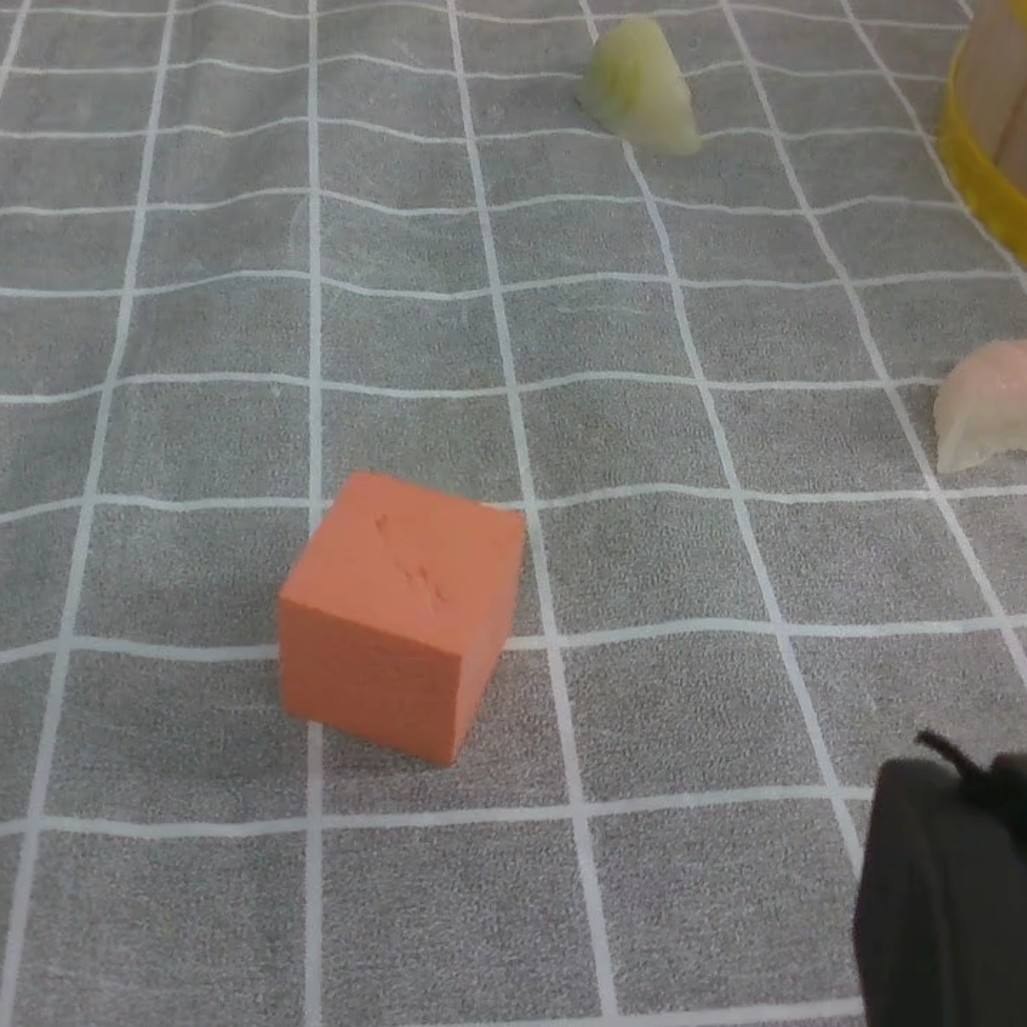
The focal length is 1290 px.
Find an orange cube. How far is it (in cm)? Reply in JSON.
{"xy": [402, 614], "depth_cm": 21.8}
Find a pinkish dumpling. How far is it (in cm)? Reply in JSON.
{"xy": [1019, 404], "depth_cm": 32.0}
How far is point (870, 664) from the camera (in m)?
0.264
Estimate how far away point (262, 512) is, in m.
0.280
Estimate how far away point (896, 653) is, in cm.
26.7
